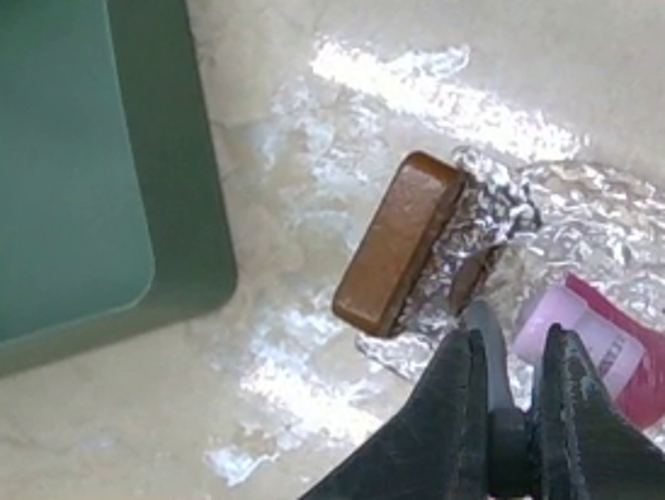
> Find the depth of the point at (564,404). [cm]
It's roughly 10.5 cm from the lens.
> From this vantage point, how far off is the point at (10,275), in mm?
Close to 476 mm.
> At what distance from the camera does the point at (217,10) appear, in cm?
The camera is 44.3 cm from the point at (217,10).
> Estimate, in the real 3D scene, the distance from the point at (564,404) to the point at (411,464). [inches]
The distance is about 0.9 in.
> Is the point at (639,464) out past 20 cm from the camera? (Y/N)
N.
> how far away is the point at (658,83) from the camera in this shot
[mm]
The camera is 349 mm from the point at (658,83).
